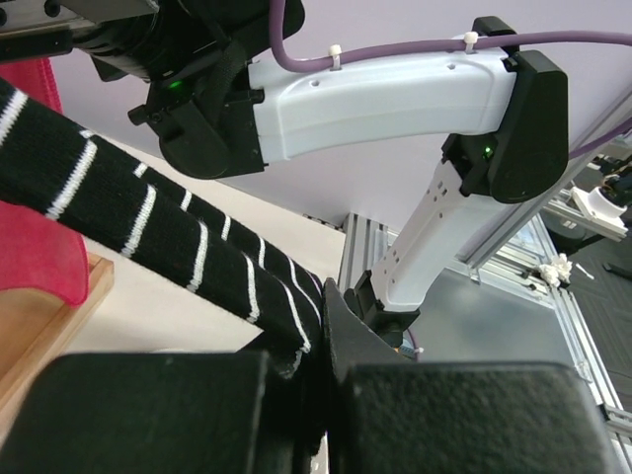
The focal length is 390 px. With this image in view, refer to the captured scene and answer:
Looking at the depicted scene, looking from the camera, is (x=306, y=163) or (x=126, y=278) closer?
(x=126, y=278)

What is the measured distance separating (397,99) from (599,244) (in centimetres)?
374.0

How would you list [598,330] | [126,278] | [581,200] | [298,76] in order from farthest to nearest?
[598,330]
[581,200]
[126,278]
[298,76]

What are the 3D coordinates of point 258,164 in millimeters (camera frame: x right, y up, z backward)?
(-44, 52, -270)

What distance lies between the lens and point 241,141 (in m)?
0.26

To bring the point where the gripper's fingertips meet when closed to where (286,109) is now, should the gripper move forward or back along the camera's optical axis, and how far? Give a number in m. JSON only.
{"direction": "forward", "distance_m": 0.099}

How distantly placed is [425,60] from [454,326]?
22.05 inches

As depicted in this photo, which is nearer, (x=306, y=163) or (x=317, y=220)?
(x=306, y=163)

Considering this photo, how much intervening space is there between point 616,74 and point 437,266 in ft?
1.48

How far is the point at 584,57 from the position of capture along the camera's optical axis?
0.57 m

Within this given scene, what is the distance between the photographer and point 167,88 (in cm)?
23.5

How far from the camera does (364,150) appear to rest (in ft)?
2.37

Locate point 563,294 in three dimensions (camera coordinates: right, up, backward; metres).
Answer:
(0.578, -0.134, -0.918)

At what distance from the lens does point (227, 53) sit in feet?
0.73

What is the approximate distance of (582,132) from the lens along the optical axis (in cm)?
64.6

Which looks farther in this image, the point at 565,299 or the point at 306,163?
the point at 565,299

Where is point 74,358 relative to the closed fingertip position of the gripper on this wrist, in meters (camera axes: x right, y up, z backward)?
(-0.021, 0.008, 0.114)

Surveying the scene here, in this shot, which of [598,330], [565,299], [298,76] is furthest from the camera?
[598,330]

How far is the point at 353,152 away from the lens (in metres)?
0.73

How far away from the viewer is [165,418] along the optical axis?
1.24 inches

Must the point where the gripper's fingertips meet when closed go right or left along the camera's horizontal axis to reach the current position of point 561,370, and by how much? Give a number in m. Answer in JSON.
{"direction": "right", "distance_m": 0.024}

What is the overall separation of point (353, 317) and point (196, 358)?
3.08 inches

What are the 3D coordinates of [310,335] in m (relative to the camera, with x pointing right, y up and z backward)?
(-0.003, -0.023, -0.094)

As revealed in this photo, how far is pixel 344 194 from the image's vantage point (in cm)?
79.3

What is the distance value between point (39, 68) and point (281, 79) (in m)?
0.18

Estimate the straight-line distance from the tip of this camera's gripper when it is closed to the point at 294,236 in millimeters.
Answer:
566

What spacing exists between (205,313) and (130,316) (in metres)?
0.10
